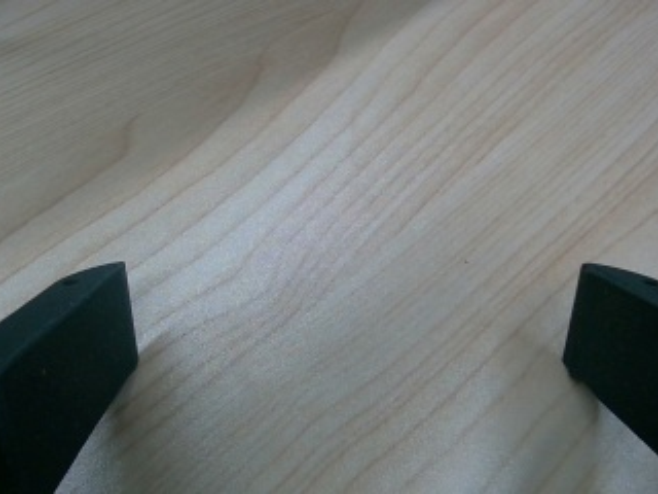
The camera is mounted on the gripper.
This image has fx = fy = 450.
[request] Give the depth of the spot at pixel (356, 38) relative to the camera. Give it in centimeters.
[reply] 18.5 cm
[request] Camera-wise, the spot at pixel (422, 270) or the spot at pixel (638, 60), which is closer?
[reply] the spot at pixel (422, 270)
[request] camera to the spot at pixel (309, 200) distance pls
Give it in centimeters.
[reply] 13.8 cm
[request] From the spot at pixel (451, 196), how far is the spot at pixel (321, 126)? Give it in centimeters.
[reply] 5.1 cm
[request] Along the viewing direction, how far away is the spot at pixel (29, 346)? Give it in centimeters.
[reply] 5.7 cm
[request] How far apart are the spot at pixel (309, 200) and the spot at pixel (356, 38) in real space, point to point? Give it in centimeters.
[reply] 8.8 cm
